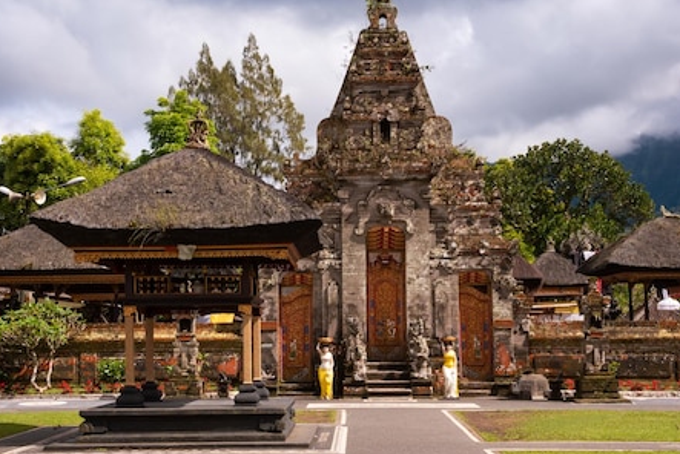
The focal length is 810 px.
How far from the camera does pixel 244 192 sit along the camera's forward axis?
15550 millimetres

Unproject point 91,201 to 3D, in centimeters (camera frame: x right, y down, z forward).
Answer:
(-471, -48, 1542)

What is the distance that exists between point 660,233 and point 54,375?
79.4ft

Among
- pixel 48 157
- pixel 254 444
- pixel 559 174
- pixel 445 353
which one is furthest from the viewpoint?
pixel 559 174

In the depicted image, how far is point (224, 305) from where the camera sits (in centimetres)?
1558

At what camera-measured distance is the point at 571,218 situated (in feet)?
206

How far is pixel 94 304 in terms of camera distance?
37226mm

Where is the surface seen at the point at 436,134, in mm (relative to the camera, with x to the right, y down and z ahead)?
(3594, -3452, 30126)

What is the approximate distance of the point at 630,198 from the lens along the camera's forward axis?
2484 inches

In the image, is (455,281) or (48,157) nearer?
(455,281)

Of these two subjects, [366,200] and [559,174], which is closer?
[366,200]

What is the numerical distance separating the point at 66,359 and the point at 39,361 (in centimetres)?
89

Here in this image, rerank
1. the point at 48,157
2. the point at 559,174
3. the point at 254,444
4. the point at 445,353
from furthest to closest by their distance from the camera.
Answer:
the point at 559,174, the point at 48,157, the point at 445,353, the point at 254,444

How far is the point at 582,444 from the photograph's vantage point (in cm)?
1427

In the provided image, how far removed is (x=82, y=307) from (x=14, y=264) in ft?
19.0

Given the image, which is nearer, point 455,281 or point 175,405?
point 175,405

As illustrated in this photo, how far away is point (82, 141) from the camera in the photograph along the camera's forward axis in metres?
55.2

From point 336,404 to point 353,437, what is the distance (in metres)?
8.02

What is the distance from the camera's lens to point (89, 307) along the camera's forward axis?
37.4 m

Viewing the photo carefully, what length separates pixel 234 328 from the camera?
28.6 m

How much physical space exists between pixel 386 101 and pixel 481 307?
7888mm

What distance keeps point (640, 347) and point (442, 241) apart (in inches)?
306

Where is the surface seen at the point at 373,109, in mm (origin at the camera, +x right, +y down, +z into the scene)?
(1181, -4105, 28344)
